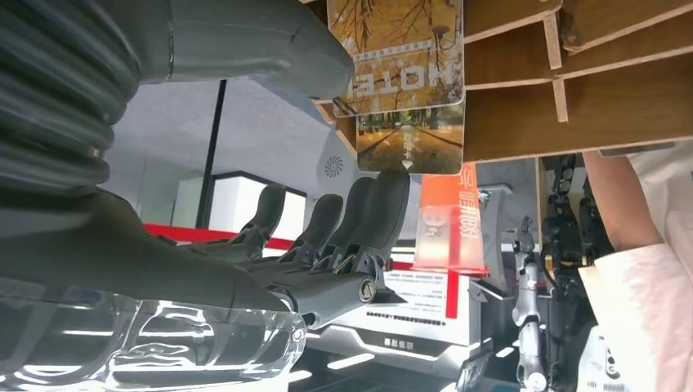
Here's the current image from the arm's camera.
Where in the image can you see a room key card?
[400, 73]
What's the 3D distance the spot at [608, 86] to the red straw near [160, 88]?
no red straw in this image
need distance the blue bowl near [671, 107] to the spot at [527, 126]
no blue bowl in this image
